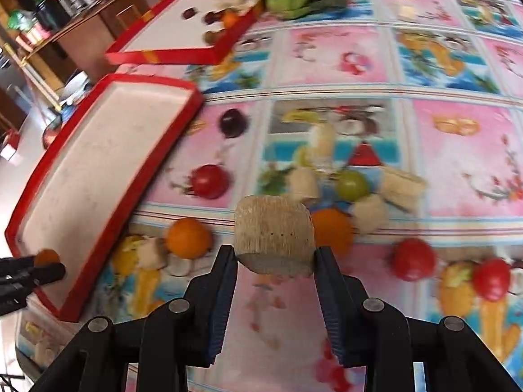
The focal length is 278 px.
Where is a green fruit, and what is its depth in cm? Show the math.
Position in the image: (352, 186)
Opposite edges: (336, 192), (365, 177)
Span in pixels = √((365 − 336)² + (192 − 177)²) = 33 px
Real span ≈ 2.4 cm
Depth = focal length × real span ÷ span in pixels = 278 × 2.4 ÷ 33 = 20.2 cm
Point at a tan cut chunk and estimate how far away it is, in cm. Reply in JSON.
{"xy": [273, 237], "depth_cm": 10.8}
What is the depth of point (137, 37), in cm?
46.1
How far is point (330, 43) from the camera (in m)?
0.323
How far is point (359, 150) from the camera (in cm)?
23.8
